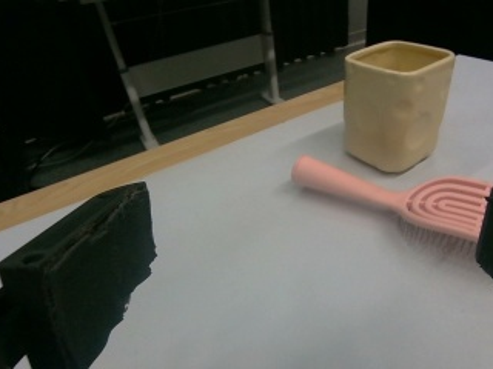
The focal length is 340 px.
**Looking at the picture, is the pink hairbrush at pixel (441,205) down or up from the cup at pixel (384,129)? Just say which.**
Down.

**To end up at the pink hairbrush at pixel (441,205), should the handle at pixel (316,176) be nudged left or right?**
Right.

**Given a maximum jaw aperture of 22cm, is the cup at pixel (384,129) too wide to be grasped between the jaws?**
No.

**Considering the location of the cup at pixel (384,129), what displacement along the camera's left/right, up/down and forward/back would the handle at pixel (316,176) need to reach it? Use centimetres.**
6.6cm to the right, 4.5cm up, 0.6cm forward.

